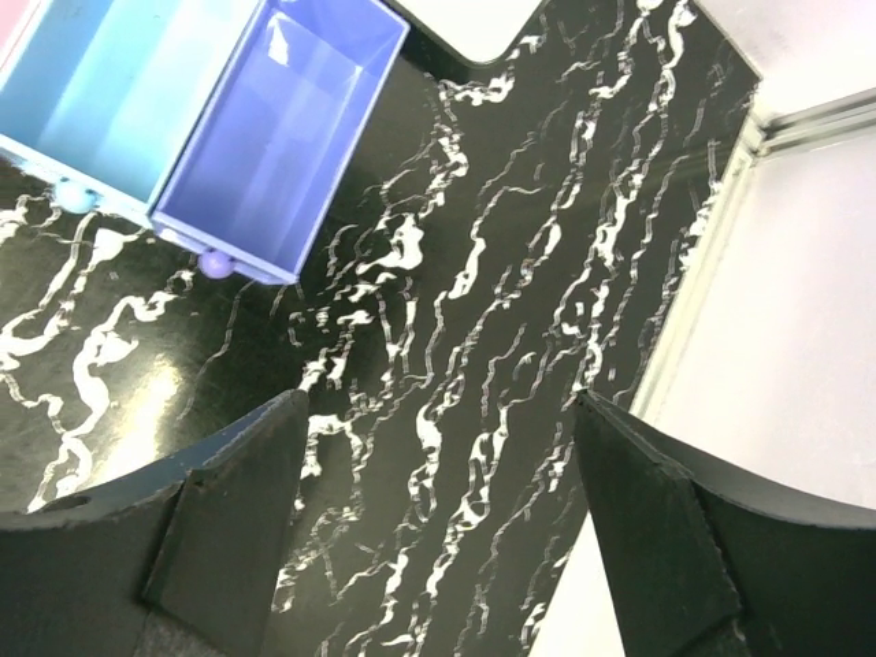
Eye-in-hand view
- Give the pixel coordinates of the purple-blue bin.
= column 294, row 205
